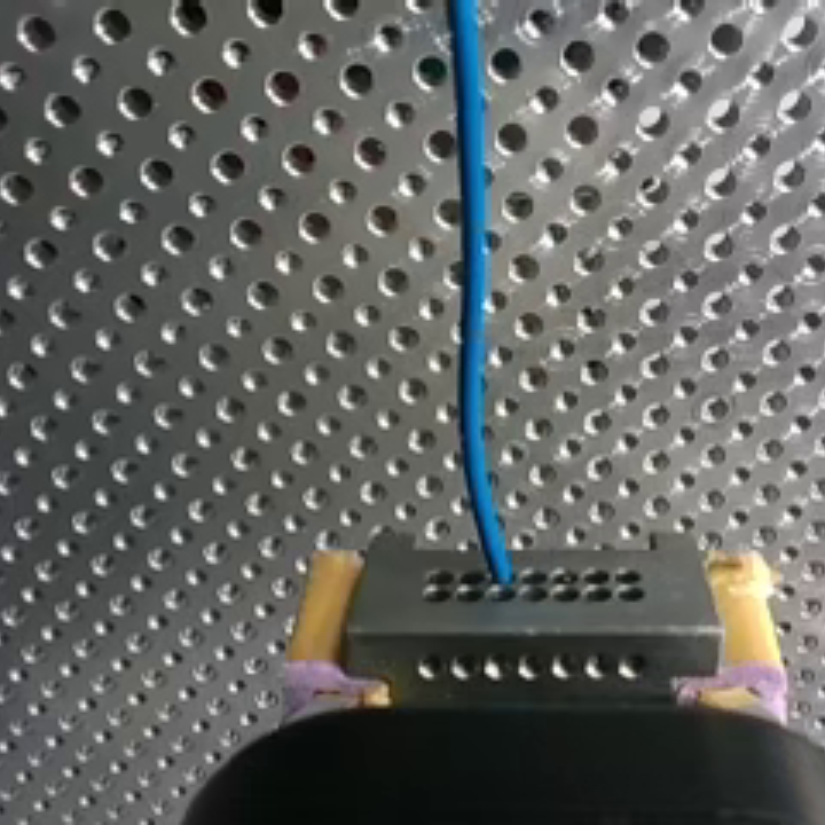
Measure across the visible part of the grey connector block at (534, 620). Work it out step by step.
Physical span ≈ 4.1 cm
Opposite edges: (345, 620), (716, 620)
Span in pixels = 716 - 345 = 371 px
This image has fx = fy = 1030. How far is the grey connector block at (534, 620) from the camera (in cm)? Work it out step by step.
Depth = focal length × physical span / span in pixels = 1030 × 4.1 / 371 = 11.4 cm
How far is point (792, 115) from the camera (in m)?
0.30
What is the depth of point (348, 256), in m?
0.31
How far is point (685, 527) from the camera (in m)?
0.38
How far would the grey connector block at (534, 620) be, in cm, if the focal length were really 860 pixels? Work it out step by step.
Depth = focal length × physical span / span in pixels = 860 × 4.1 / 371 = 9.5 cm
